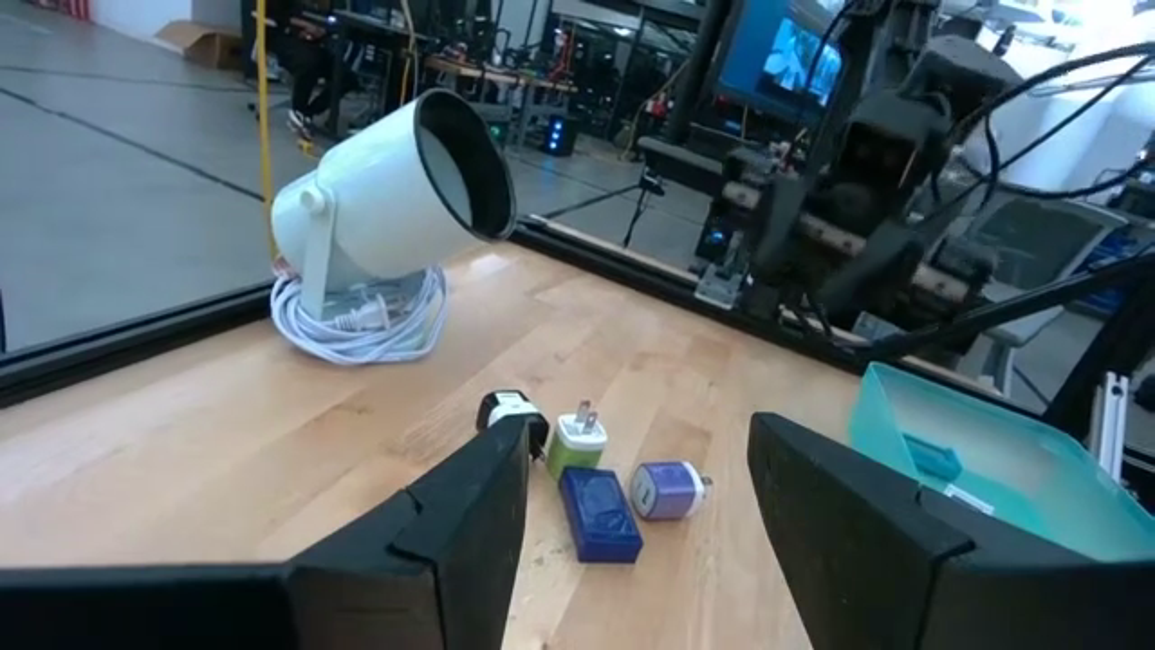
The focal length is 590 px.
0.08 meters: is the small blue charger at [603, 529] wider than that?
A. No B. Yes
A.

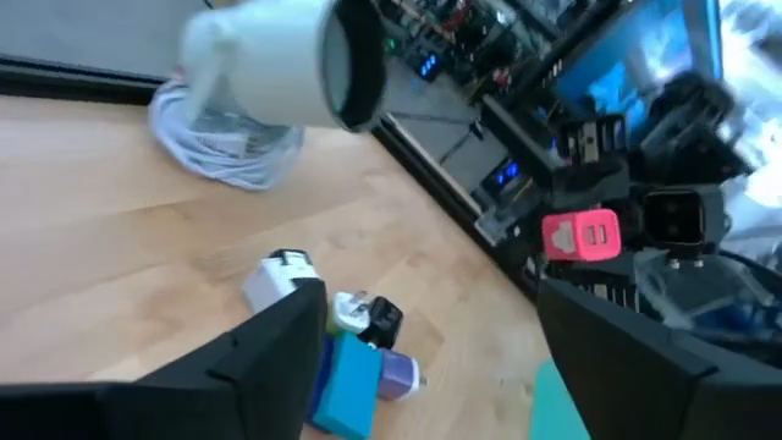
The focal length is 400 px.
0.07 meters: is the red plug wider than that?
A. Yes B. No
B.

